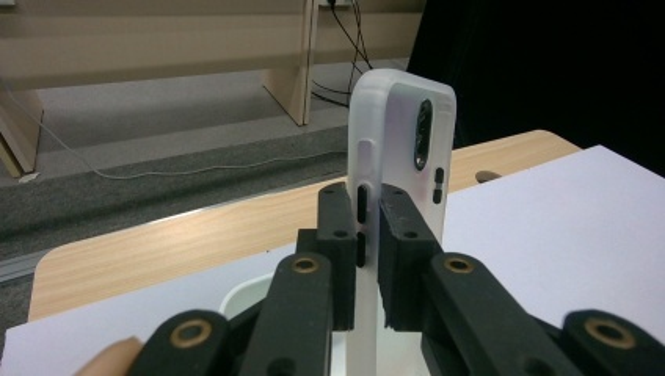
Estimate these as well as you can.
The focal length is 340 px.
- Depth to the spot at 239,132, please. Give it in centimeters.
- 173.3 cm.
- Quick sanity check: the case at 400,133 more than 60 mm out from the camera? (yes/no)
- Yes.
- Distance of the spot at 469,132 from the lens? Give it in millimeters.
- 1445 mm.
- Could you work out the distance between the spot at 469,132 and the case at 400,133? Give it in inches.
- 56.8 in.
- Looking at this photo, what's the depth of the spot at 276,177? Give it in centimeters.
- 148.9 cm.
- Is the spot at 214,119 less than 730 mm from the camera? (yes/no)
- No.
